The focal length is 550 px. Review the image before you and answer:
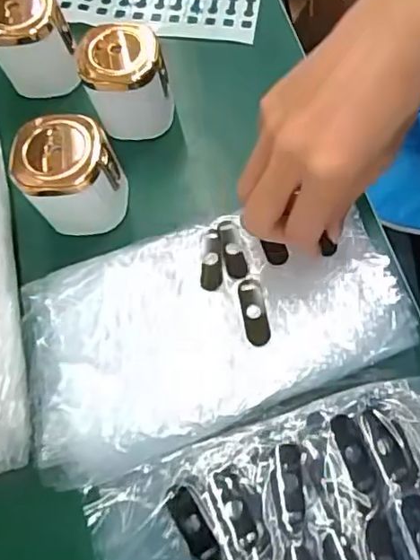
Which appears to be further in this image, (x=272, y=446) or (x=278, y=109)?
(x=272, y=446)

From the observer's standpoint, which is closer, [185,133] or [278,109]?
[278,109]

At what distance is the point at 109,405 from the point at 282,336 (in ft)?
0.337

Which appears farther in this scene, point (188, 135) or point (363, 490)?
point (188, 135)

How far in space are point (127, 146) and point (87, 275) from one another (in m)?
0.119

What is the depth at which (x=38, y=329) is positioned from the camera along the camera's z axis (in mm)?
360

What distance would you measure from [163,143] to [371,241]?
0.180 m

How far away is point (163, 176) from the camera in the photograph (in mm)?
433

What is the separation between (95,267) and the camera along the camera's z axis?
363 millimetres

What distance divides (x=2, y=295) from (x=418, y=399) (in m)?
0.256

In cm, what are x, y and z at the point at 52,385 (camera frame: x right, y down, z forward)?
(-8.6, 5.5, 34.3)

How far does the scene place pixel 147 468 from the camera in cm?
33.0

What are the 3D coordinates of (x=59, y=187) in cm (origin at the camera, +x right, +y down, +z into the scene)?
(-8.9, -5.8, 33.9)

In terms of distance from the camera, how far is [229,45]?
448 millimetres

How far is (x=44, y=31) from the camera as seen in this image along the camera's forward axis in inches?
15.40

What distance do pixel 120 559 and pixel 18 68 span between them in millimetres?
339

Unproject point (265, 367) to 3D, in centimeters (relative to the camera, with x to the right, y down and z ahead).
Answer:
(3.3, 4.7, 32.8)

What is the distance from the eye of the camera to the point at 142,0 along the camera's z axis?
0.474 metres

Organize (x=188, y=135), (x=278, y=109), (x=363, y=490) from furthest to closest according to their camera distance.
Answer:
(x=188, y=135) → (x=363, y=490) → (x=278, y=109)

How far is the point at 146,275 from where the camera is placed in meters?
0.357

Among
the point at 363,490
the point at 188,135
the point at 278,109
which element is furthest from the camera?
the point at 188,135

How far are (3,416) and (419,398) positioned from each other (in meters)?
0.234

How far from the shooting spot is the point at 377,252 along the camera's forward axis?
0.352 m
